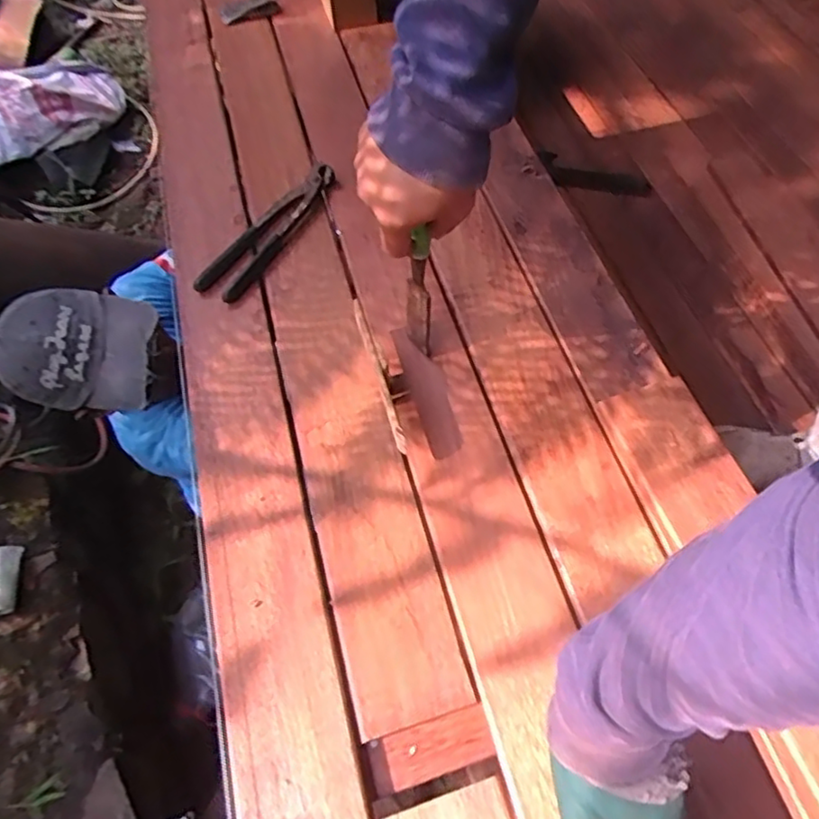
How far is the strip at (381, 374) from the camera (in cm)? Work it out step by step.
Opposite edges: (357, 299), (407, 456)
Physical span ≈ 15.1 cm
Span in pixels = √((407 − 357)² + (456 − 299)²) = 165 px
Focal length ≈ 640 px
Distance from the camera = focal length × physical span / span in pixels = 640 × 15.1 / 165 = 58.6 cm
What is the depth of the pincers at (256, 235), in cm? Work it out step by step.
Opposite edges: (202, 294), (329, 166)
Physical span ≈ 21.0 cm
Span in pixels = √((329 − 202)² + (294 − 166)²) = 180 px
Distance from the camera = focal length × physical span / span in pixels = 640 × 21.0 / 180 = 74.7 cm
